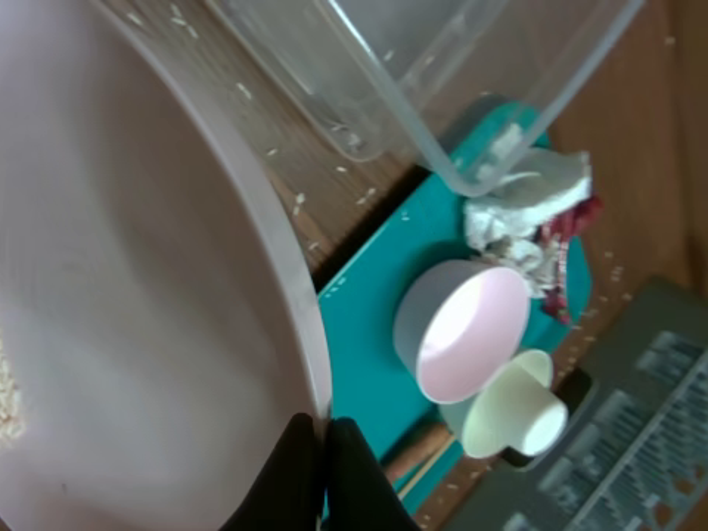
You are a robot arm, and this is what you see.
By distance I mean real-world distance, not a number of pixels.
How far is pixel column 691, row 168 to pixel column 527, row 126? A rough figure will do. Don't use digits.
Forty-six centimetres.
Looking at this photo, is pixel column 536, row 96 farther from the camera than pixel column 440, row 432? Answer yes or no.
No.
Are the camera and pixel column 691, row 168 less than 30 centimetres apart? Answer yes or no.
No.
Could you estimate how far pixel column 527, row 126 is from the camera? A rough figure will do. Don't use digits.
Twenty-four centimetres.
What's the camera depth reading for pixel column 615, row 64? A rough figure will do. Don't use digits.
Forty-four centimetres.
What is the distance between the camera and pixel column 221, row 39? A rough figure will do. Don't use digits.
Twenty-four centimetres.
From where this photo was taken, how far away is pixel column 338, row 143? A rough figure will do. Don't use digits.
Thirty centimetres.
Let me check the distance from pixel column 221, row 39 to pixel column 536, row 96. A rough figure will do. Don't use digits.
Sixteen centimetres.
